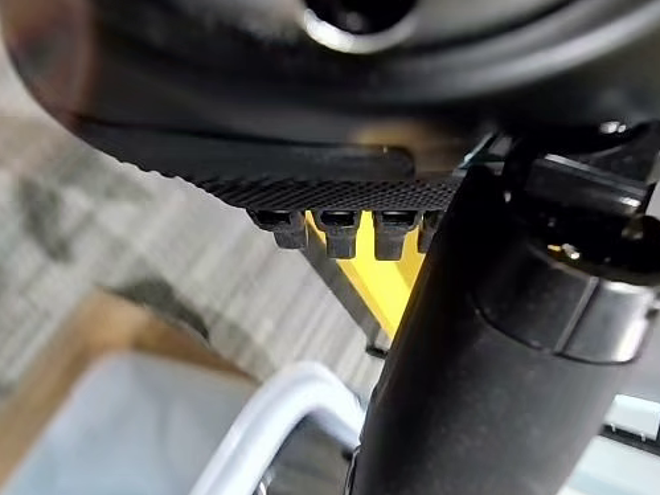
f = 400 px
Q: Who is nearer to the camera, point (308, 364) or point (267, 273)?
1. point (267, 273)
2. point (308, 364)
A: 2.
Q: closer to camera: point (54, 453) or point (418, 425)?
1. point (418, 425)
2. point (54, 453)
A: 1.
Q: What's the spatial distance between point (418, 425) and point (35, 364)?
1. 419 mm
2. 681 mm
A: 2.
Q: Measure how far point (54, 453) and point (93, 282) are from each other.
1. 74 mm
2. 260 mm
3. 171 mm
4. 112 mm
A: 2.
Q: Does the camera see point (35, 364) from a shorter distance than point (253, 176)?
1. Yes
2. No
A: 2.
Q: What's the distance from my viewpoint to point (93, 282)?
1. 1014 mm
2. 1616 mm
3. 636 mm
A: 3.
